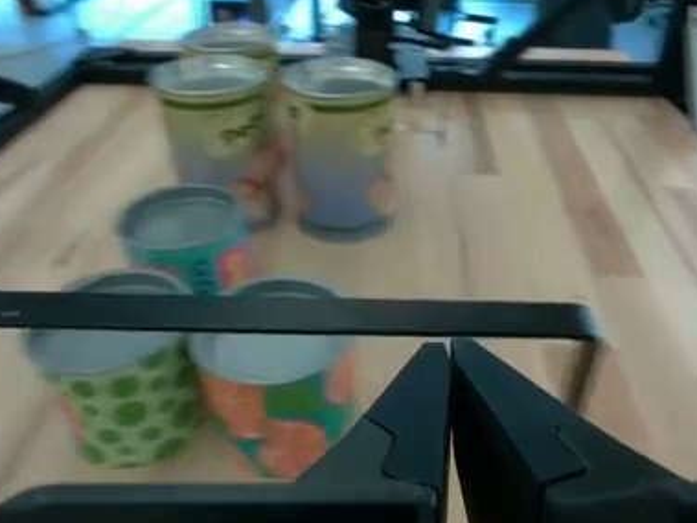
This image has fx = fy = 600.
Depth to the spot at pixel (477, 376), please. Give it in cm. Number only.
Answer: 8.7
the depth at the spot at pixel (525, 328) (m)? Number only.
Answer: 0.126
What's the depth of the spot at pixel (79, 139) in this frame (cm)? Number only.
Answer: 62.6
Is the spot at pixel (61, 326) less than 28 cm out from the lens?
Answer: yes
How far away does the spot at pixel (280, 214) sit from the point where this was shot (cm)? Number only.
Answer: 41.3
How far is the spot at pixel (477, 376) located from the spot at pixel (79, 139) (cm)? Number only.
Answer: 62.9
